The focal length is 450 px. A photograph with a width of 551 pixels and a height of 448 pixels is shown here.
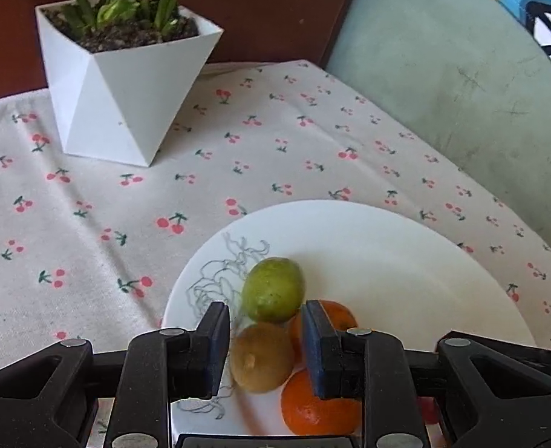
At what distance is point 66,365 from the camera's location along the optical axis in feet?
0.271

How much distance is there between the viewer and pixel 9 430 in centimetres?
5.8

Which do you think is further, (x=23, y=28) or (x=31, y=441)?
(x=23, y=28)

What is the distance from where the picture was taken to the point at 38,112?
0.277 meters

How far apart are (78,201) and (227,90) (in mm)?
175

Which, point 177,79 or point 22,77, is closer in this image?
point 177,79

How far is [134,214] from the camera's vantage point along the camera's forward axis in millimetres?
237

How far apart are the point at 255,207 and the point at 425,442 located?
0.710ft

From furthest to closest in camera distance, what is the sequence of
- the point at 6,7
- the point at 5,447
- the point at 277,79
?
the point at 277,79
the point at 6,7
the point at 5,447

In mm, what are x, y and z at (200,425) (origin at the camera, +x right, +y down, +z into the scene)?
(-28, 77, 158)

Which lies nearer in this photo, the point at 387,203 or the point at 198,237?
the point at 198,237

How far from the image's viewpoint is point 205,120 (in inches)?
12.86

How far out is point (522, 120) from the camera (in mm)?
351

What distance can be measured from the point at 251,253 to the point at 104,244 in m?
0.074

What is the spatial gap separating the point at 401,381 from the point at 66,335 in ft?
0.504

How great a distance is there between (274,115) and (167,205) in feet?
0.462

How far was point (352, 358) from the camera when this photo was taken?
0.347 feet

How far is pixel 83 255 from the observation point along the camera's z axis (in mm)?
208

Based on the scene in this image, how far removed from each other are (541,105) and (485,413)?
0.354 m

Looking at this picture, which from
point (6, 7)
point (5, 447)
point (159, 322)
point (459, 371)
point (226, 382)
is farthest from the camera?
point (6, 7)

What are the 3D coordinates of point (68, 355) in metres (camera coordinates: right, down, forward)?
(-0.044, 0.029, 0.087)

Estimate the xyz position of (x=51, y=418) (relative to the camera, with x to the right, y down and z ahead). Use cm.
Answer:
(-3.7, 3.3, 6.4)

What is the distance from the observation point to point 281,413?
0.180 metres
